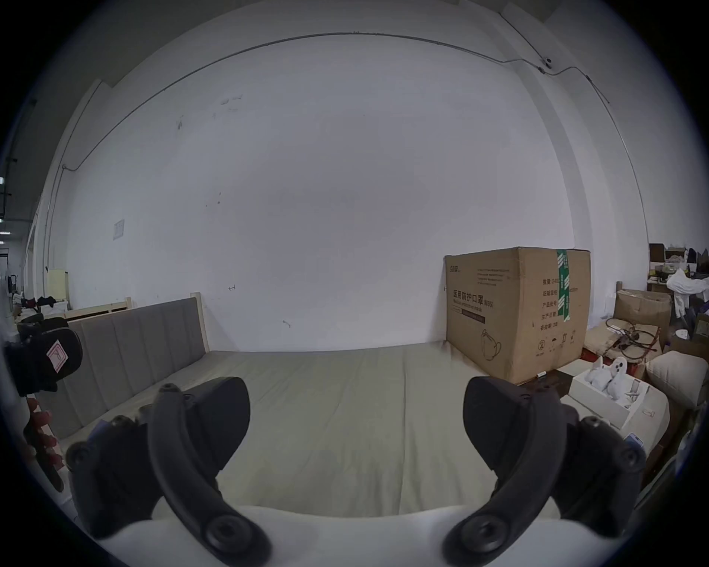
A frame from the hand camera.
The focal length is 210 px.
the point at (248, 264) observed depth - 113.1 cm
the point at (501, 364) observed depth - 62.8 cm
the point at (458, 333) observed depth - 101.7 cm
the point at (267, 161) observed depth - 109.5 cm
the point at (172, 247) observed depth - 110.8 cm
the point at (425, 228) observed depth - 114.6 cm
